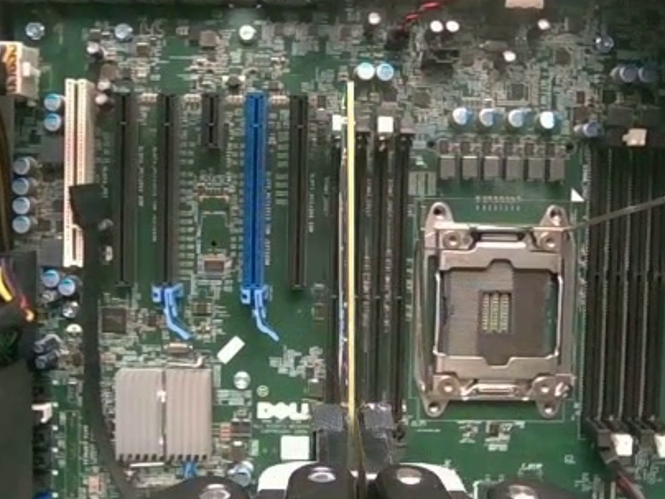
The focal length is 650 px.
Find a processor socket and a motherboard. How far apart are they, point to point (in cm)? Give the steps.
Processor socket: at (496, 284), depth ≈ 30.8 cm
Motherboard: at (509, 336), depth ≈ 30.9 cm
Offset across the image ≈ 2.6 cm
Depth offset = 30.9 - 30.8 = 0.1 cm
Straight-line distance = √(offset across the image² + depth offset²) = √(2.6² + 0.1²) = 2.6 cm
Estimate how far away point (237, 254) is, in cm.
30.9
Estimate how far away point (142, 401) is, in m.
0.301
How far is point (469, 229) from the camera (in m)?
0.307
